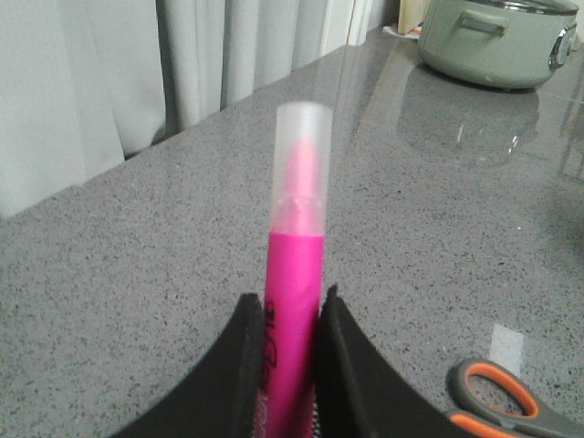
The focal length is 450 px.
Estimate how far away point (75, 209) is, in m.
0.378
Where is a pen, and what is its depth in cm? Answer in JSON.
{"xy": [303, 125], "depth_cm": 11.3}
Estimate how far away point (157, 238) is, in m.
0.363
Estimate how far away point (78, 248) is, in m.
0.342
